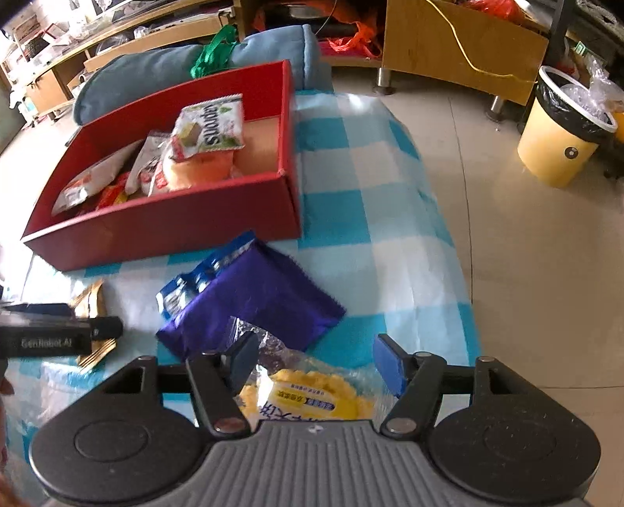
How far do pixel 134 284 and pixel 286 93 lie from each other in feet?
0.670

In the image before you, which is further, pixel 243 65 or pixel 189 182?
pixel 243 65

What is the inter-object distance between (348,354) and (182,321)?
0.354 ft

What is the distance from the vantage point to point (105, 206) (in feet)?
0.782

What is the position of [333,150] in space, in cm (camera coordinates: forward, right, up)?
(26.9, 2.1, 9.9)

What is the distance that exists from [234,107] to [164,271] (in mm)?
149

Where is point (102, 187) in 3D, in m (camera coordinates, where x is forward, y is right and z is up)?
(0.245, -0.222, 0.073)

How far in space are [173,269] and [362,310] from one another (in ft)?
0.499

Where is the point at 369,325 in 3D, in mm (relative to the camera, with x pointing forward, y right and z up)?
(187, 38, -47)

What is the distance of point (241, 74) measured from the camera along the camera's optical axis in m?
0.258

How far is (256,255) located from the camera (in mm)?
183

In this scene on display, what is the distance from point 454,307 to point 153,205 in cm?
21.8

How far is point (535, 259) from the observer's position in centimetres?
49.4

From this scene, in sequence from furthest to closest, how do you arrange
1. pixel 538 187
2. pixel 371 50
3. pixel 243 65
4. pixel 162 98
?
pixel 371 50, pixel 538 187, pixel 243 65, pixel 162 98

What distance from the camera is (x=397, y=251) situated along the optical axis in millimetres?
212

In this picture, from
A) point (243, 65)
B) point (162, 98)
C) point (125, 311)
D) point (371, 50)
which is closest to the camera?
point (125, 311)

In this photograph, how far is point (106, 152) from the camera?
1.001ft

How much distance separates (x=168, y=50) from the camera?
347 mm

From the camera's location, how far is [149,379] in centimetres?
6.8

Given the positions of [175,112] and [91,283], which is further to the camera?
[175,112]

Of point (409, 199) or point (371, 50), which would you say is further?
point (371, 50)

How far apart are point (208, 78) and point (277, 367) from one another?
28.9cm

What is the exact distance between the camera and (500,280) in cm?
47.5
